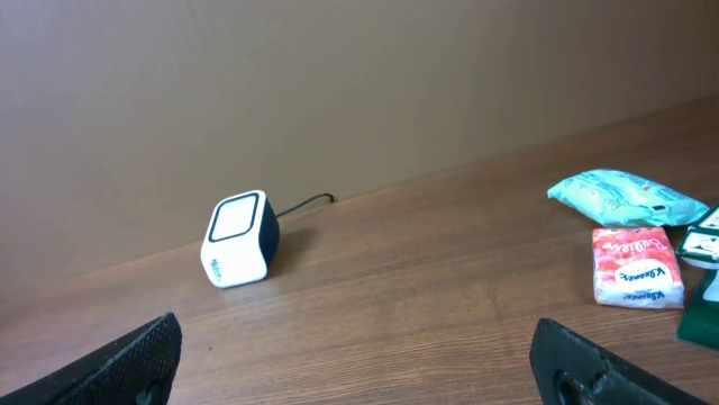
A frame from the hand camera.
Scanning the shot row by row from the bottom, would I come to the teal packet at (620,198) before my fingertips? No.
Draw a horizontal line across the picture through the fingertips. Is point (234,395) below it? Yes.
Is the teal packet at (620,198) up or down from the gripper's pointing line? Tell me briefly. Go down.
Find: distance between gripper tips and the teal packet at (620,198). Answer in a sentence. The distance separating the teal packet at (620,198) from the fingertips is 0.373 m.
